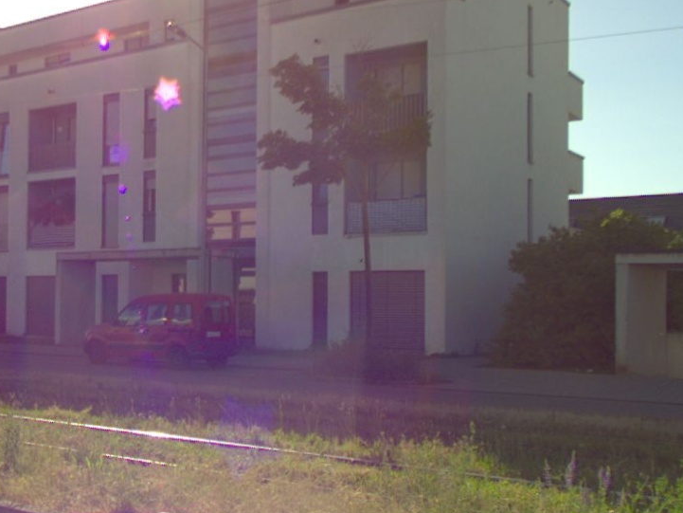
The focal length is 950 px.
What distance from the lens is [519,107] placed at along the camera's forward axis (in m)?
32.7

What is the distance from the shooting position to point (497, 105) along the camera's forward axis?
3081 cm

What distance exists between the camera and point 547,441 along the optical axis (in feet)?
35.8

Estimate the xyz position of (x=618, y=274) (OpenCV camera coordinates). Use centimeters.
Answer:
(616, 42, 2375)

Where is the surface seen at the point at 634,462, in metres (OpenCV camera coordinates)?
(2.67, 1.89, 9.73)

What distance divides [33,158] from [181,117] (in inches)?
279

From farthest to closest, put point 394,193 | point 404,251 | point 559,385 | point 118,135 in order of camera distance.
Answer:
point 118,135
point 394,193
point 404,251
point 559,385

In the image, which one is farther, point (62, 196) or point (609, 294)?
point (62, 196)

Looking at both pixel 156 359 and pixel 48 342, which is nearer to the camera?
pixel 156 359

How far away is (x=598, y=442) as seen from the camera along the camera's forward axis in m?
11.1

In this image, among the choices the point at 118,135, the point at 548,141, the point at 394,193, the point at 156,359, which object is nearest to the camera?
the point at 156,359

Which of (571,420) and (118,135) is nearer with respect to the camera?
(571,420)

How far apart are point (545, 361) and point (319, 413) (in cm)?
1123

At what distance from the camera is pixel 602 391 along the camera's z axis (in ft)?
61.2

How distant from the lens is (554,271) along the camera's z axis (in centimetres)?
2497

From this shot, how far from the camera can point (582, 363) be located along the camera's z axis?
78.2 feet

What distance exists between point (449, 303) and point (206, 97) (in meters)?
8.64

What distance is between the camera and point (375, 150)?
20.0 m

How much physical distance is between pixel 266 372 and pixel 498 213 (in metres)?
11.2

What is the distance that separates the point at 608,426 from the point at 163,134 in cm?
2174

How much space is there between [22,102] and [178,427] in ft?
87.2

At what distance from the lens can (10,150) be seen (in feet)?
113

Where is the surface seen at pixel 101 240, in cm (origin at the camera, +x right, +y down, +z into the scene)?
(-834, -56, 3241)
